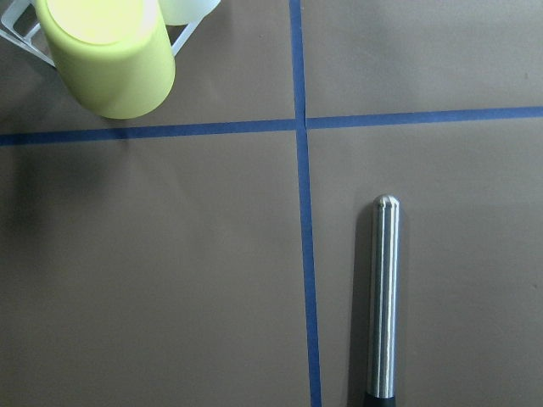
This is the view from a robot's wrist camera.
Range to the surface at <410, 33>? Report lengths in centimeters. Roughly 34.8 centimeters
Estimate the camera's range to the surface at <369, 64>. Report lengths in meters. Roughly 0.348 meters
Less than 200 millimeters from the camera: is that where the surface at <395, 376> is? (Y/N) N
